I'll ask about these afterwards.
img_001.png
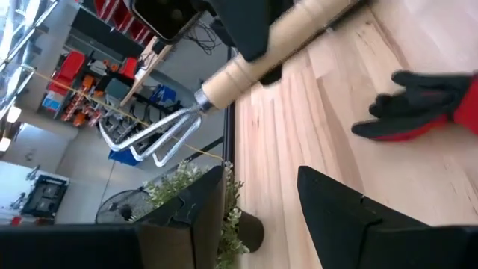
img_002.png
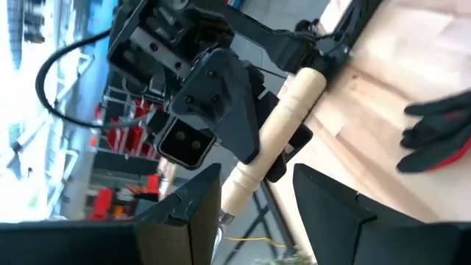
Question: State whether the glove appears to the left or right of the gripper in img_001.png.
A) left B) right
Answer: B

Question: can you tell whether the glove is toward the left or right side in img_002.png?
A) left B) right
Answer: B

